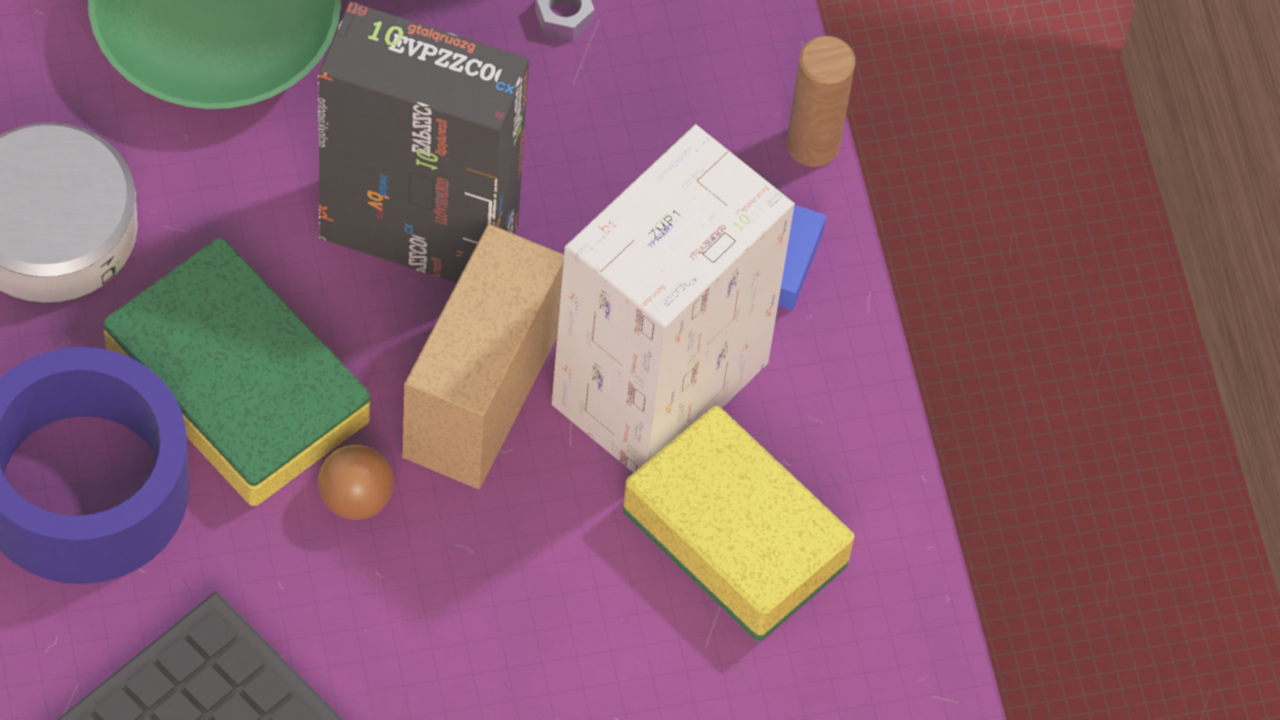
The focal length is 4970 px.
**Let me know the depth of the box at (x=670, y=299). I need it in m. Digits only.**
2.24

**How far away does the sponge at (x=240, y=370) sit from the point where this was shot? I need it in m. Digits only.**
2.36

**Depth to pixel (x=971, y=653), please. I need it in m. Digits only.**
2.34

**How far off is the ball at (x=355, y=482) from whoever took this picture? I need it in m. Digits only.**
2.32

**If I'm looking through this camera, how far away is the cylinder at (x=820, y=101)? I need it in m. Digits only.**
2.40

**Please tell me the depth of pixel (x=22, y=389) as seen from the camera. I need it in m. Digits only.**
2.32

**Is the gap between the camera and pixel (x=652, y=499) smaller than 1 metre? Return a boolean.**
false

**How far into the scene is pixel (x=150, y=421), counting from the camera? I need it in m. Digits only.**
2.34

